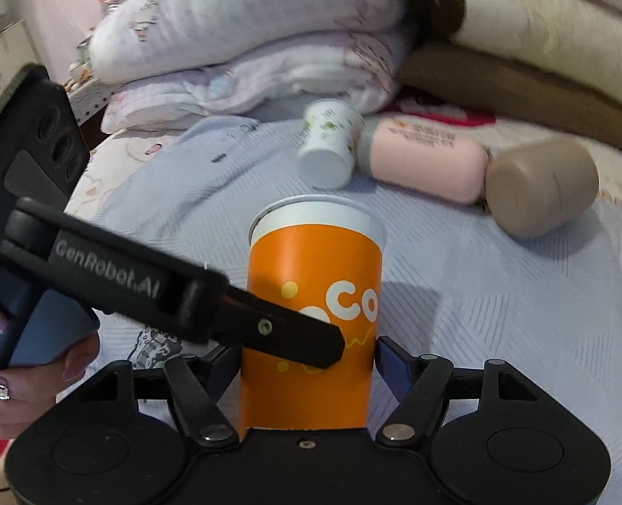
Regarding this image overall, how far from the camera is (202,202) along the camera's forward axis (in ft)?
1.121

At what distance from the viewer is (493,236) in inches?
9.18

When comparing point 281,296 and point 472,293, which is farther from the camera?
point 472,293

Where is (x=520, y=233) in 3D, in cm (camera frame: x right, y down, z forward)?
(17.1, -1.9, 21.1)

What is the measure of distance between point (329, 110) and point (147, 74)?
445mm

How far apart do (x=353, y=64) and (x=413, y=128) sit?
19.0 centimetres

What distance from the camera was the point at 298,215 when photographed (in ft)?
0.447

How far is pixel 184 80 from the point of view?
487 mm

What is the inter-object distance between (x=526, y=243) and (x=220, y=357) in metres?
0.254

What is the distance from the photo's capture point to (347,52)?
36.6 cm

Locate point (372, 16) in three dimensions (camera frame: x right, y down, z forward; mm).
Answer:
(92, -351, 351)

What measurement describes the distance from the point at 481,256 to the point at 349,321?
16.0cm

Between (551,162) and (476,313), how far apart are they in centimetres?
13.9

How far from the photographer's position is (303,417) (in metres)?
0.105

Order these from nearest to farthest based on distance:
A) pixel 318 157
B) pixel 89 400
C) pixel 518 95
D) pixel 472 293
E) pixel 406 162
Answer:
pixel 89 400 → pixel 472 293 → pixel 406 162 → pixel 318 157 → pixel 518 95

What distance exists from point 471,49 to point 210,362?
1.778 feet

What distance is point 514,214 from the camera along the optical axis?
8.19 inches

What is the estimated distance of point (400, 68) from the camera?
0.435 meters

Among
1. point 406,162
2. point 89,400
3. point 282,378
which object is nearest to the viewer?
point 89,400

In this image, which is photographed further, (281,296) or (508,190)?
(508,190)

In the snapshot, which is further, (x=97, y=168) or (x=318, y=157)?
(x=97, y=168)

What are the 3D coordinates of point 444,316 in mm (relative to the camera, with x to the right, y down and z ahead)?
(92, 43, 197)

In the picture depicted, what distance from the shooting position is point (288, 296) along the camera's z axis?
0.124 meters
